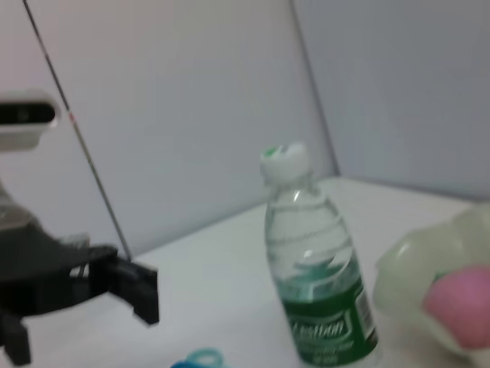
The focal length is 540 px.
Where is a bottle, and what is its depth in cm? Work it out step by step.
Location: (312, 259)
Opposite edges: (275, 283), (356, 259)
Size in the image = sqrt((356 - 275)**2 + (283 - 259)**2) = 84 px
Actual size ~ 5.6 cm
Depth = focal length * actual size / size in the image = 540 * 5.6 / 84 = 36.0 cm
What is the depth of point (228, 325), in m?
0.529
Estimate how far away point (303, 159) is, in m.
0.341
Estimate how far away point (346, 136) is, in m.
0.827
